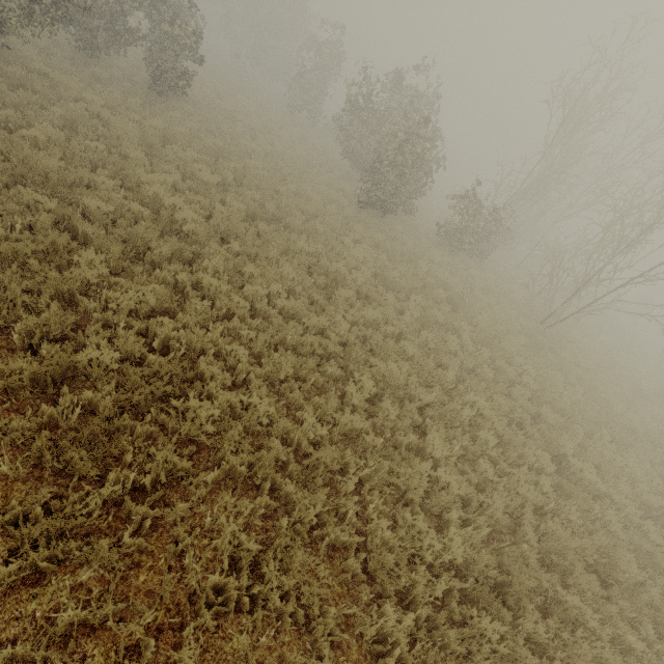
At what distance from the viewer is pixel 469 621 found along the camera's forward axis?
13.7ft

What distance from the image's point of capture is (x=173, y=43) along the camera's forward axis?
14.2m

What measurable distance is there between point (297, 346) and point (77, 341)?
12.1ft

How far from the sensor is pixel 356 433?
605 cm

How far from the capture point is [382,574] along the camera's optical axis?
4379 mm

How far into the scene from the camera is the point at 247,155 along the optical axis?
15.6 meters

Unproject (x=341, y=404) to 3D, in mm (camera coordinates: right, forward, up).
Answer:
(197, 6652, -1445)

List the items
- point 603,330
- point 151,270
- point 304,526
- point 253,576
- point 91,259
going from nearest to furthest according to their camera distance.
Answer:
point 253,576 < point 304,526 < point 91,259 < point 151,270 < point 603,330

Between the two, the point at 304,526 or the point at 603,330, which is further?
the point at 603,330

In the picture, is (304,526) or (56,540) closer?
(56,540)

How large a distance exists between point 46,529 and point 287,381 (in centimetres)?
376

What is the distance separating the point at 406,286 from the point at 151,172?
896cm

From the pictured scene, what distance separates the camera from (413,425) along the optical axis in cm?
717

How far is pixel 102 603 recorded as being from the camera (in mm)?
3094

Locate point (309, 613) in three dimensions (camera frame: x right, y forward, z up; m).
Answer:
(-0.26, 3.87, -3.28)

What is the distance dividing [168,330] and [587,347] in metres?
20.2

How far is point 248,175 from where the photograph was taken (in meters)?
12.6

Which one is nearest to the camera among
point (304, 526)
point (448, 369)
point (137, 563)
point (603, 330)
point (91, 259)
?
point (137, 563)

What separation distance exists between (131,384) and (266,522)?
106 inches

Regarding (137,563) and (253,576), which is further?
(253,576)

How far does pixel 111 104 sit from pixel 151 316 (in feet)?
34.6
